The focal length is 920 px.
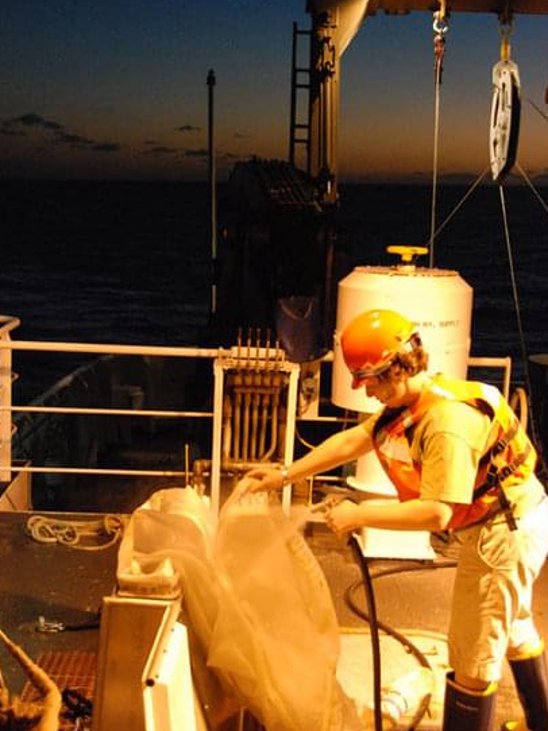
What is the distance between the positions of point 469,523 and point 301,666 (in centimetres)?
85

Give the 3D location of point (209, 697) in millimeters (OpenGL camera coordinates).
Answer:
(-244, -1267, -3454)

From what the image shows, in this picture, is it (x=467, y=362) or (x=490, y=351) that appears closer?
(x=467, y=362)

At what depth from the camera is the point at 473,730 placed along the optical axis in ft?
11.4

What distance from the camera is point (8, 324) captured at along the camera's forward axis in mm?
6616

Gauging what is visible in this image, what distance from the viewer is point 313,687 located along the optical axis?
11.6 feet

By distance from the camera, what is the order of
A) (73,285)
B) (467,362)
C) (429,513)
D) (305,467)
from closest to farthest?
(429,513), (305,467), (467,362), (73,285)

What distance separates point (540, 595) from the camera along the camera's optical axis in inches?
215

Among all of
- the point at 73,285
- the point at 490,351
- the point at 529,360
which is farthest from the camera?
the point at 73,285

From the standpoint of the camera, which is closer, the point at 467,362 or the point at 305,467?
the point at 305,467

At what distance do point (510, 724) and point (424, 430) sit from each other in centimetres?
155

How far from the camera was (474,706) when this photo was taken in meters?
3.46

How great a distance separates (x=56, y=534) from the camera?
19.9 ft

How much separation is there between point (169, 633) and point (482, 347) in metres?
41.4

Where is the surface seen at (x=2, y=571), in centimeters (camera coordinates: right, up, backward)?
(-165, -125, -553)

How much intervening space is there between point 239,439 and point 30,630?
2037 mm

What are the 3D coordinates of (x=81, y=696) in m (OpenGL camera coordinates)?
(-0.85, -1.46, -4.02)

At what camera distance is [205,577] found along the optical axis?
340 centimetres

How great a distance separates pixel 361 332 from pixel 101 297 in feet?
193

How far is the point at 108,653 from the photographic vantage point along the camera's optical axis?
3239mm

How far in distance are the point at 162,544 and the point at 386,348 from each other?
1.12 m

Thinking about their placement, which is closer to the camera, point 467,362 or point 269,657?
point 269,657

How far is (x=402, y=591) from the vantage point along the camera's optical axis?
544cm
